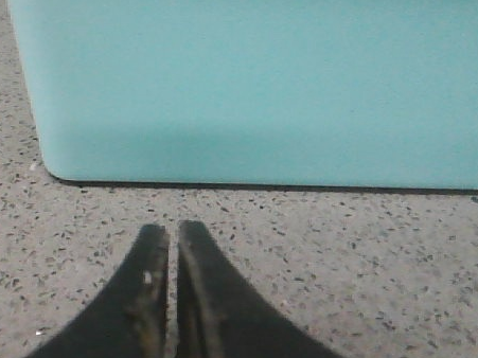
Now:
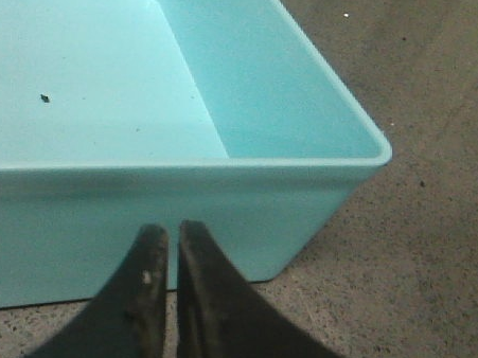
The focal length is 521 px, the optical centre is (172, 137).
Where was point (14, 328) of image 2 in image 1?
[260, 206]
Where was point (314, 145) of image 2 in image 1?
out of view
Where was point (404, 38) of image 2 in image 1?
out of view
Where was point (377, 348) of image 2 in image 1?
out of view
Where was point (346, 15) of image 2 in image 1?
out of view
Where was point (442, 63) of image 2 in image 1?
out of view
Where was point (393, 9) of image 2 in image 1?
out of view
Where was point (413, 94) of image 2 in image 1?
out of view
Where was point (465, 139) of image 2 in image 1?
out of view
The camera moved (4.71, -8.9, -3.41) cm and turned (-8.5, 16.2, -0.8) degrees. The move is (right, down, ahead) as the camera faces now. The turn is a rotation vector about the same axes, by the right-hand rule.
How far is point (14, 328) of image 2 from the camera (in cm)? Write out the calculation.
Same point in image 1: (260, 206)
Lens distortion: small
With the camera's turn undone = (260, 206) rotated by (8.5, -16.2, 0.8) degrees = (111, 128)
Shift in y = 128 - 328 = -200 px
Pixels from centre = 128 - 137 = -9 px
Depth = (focal length * move down - pixels from centre * move ahead) / shift = (521 * (-8.9) - (-9) * (-3.41)) / (-200) = (-4636.9 - 30.69) / (-200) = -4667.59 / (-200) = 23.3 cm
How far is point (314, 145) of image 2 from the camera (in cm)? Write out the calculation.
Same point in image 1: out of view, so can't triangulate
Depth by eye ≈ 26.0 cm
